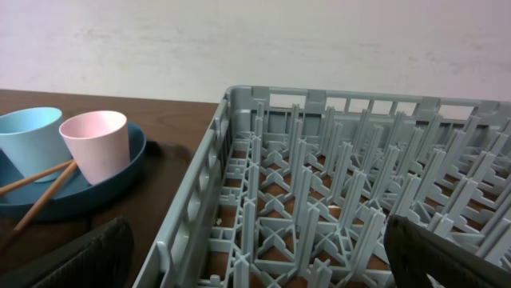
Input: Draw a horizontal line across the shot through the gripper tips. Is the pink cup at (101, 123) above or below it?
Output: above
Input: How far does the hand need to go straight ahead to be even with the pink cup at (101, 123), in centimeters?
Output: 24.9
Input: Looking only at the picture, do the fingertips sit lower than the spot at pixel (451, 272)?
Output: no
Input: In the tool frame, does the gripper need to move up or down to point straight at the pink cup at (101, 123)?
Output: down
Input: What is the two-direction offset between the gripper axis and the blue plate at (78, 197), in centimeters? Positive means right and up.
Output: -19.0, -9.8
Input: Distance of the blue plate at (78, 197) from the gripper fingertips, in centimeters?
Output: 26.5
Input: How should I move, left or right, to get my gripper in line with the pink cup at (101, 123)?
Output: left
